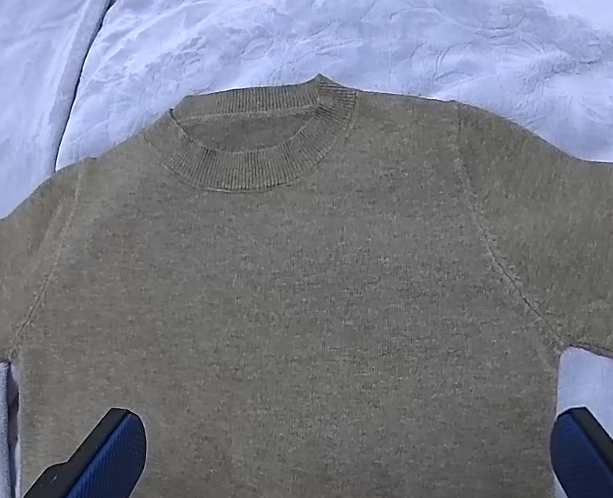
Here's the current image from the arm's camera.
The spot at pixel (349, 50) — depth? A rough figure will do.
15 inches
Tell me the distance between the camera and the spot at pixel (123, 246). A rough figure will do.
14 inches
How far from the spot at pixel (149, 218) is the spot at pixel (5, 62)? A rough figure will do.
14 inches
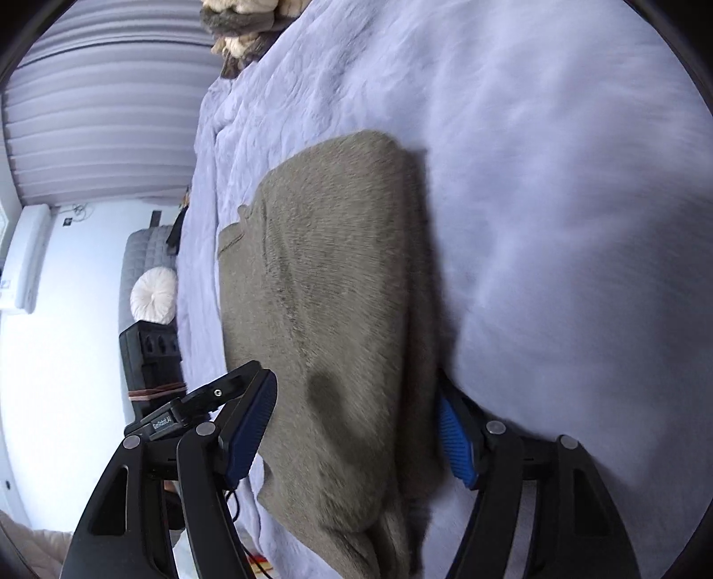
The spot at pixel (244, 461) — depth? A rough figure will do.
3 inches
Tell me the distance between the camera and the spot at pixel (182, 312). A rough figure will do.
45 inches
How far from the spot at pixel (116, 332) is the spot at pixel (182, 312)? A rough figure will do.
28 inches
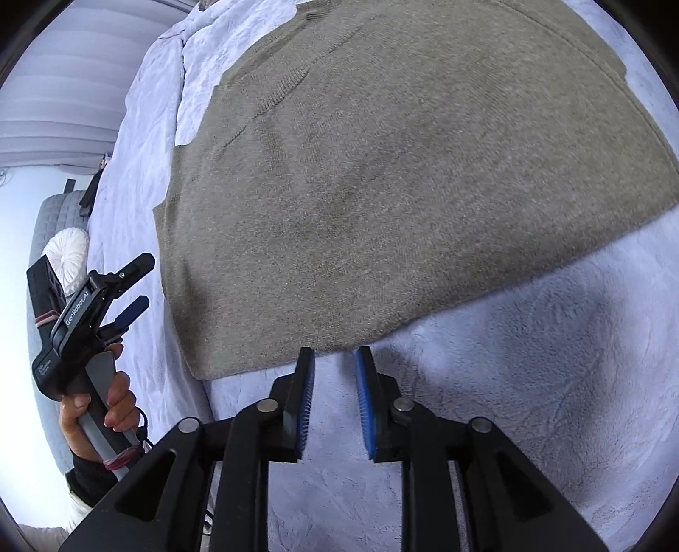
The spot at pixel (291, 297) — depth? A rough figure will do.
7 inches
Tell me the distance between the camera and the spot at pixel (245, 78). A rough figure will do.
7 inches
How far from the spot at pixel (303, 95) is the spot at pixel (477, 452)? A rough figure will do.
8 inches
